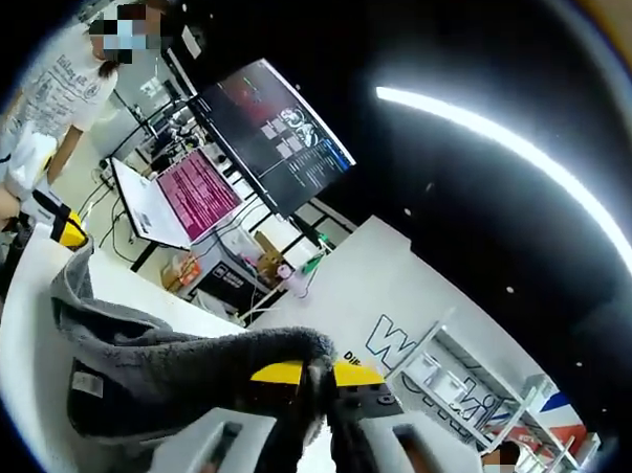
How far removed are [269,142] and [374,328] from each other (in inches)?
96.95

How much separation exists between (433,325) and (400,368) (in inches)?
37.65

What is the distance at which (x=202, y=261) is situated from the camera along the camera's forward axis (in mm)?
2053

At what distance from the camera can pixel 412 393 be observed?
1.896 m

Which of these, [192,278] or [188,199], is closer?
[188,199]

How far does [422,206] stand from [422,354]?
1.882 m

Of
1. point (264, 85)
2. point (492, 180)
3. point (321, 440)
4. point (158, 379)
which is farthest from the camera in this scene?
point (492, 180)

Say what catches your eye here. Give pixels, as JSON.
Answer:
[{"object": "towel", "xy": [169, 358]}]

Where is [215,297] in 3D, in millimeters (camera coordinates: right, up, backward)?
(-1127, -666, -2223)

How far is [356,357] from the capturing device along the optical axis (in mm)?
2350

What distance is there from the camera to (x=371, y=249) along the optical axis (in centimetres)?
300.2

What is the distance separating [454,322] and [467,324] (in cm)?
20.4

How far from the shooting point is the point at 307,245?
3951mm

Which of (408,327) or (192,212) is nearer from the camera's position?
(192,212)

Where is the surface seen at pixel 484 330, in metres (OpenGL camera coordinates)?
(2.163, -1.137, -2.023)

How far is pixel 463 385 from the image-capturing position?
1317 mm

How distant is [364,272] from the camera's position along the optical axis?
2858 mm

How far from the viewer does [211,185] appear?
0.700 metres
